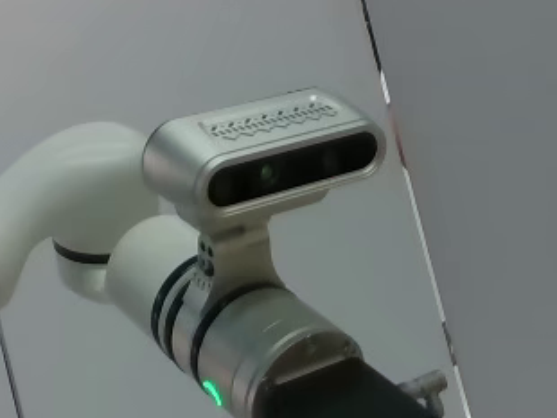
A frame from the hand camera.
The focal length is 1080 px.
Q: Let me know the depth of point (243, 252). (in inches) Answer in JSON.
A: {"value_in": 19.0}
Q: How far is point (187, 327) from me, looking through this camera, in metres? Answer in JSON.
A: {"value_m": 0.491}
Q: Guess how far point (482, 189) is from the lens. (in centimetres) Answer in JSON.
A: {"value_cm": 95.6}
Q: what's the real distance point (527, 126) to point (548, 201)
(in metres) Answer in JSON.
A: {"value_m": 0.064}
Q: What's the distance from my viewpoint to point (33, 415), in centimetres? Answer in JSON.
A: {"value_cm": 89.3}
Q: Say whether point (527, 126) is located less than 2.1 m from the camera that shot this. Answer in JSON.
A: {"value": true}
